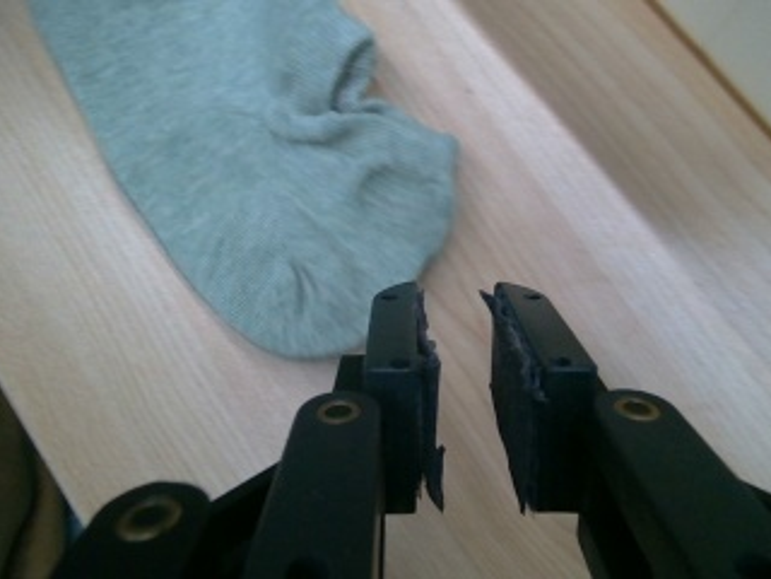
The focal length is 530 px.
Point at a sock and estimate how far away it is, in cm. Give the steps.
Position in the image: (285, 179)
Edge pixels: (143, 213), (369, 36)
Size in the image = sqrt((369 - 143)^2 + (213 - 36)^2) = 287 px
Actual size ≈ 8.3 cm
Depth = focal length * actual size / size in the image = 530 * 8.3 / 287 = 15.3 cm
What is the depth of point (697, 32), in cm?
14.4
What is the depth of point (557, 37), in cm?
15.5
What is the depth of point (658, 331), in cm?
14.3
